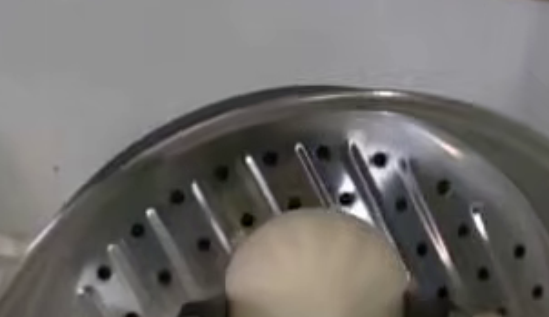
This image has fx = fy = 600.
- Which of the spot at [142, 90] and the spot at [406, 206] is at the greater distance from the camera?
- The farther one is the spot at [142, 90].
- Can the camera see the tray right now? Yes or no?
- Yes
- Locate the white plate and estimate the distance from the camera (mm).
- The camera can't see the white plate from here.
